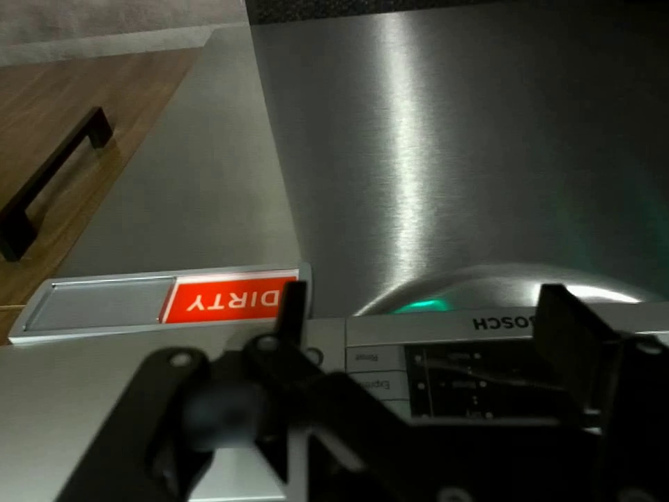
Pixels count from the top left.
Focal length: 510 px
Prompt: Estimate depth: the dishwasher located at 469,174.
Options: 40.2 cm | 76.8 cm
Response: 40.2 cm

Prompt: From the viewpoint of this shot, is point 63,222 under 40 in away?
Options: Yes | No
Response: Yes

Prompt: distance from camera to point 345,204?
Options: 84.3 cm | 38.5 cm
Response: 38.5 cm

